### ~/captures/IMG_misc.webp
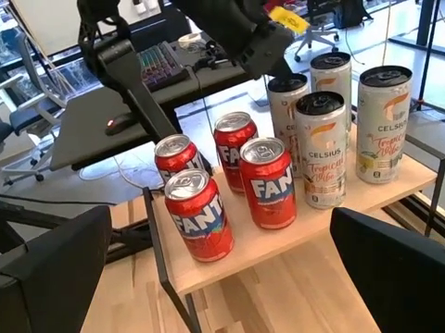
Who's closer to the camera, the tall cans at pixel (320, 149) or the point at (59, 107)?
the tall cans at pixel (320, 149)
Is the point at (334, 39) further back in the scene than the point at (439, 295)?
yes
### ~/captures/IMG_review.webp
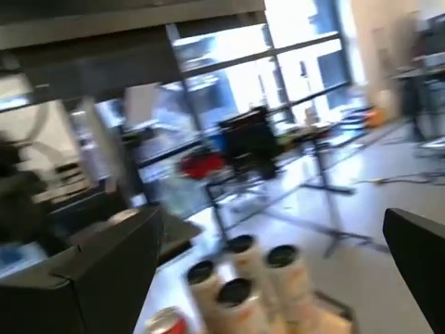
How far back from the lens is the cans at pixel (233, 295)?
about 0.39 meters
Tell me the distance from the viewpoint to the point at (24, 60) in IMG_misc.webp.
about 2.43 meters
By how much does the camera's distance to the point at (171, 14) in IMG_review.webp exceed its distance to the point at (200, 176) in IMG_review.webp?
about 1.04 meters
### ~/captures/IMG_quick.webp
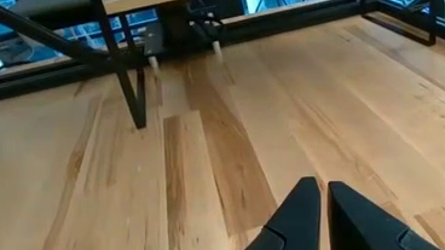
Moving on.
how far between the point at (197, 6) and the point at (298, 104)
about 0.33 meters
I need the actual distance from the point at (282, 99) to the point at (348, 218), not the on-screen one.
about 0.40 meters
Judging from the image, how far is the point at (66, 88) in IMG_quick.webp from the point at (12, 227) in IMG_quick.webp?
about 0.34 meters
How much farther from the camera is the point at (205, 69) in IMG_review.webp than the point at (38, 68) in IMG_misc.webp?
1.29 meters
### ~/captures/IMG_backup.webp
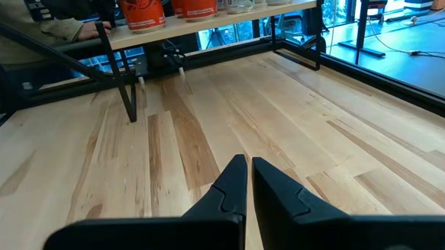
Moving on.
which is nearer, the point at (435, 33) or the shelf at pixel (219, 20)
the shelf at pixel (219, 20)
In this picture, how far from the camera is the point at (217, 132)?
about 0.40 meters
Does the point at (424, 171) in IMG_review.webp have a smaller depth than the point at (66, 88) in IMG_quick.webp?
no
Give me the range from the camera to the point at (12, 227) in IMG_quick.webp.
about 0.38 meters
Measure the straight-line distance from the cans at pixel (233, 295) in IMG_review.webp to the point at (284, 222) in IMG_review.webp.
about 2.73 meters
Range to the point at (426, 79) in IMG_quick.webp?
about 0.44 meters
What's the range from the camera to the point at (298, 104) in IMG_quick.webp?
about 0.45 meters
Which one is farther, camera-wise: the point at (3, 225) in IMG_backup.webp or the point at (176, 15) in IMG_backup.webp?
the point at (176, 15) in IMG_backup.webp
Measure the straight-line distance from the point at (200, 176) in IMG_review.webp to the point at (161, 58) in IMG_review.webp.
about 1.85 meters
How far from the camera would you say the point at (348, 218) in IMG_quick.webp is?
about 0.08 meters
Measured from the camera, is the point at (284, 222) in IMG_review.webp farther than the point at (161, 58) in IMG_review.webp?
no
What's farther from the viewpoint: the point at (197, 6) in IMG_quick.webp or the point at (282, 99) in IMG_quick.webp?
the point at (197, 6) in IMG_quick.webp
